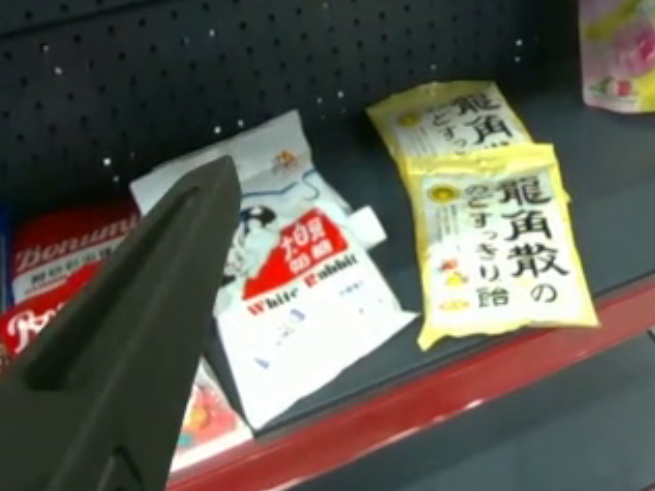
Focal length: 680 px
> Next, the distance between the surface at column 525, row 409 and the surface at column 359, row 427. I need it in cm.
42.9 centimetres.
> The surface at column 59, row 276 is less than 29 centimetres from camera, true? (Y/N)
N.
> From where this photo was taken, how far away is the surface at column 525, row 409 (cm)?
84.2 centimetres.
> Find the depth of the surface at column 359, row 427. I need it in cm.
48.7 centimetres.
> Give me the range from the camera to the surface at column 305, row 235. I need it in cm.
52.4 centimetres.
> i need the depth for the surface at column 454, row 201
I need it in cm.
55.1 centimetres.
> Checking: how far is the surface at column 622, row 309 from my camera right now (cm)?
50.7 centimetres.
